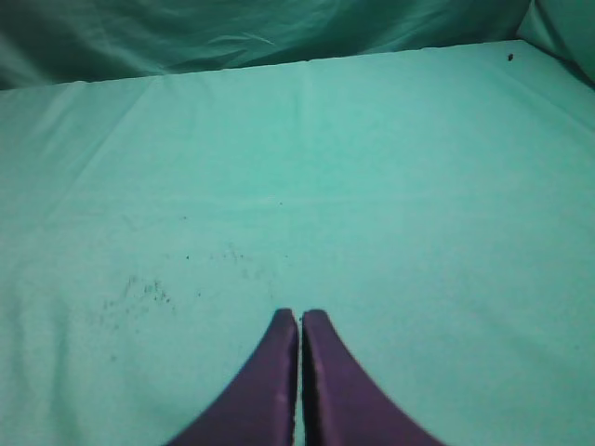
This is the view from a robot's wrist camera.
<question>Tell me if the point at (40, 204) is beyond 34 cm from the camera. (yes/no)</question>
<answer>yes</answer>
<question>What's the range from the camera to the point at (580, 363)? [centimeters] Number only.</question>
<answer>23.9</answer>
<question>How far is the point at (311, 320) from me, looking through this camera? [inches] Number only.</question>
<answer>4.2</answer>
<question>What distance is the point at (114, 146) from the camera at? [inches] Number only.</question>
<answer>20.0</answer>
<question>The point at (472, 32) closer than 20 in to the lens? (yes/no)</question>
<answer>no</answer>
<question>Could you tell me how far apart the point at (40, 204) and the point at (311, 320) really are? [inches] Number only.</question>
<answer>15.9</answer>
